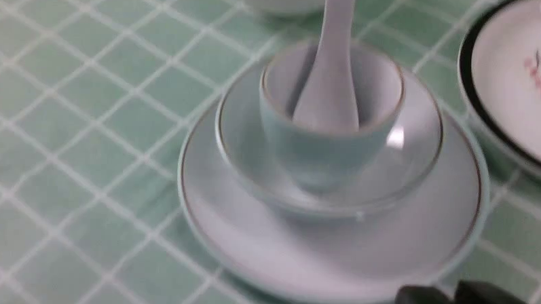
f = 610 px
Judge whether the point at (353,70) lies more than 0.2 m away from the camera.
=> yep
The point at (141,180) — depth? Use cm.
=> around 39.5 cm
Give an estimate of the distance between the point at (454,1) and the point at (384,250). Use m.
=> around 0.225 m
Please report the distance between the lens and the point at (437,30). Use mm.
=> around 469 mm
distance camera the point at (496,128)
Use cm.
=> around 39.1 cm
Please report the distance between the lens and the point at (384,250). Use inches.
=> around 14.1 in
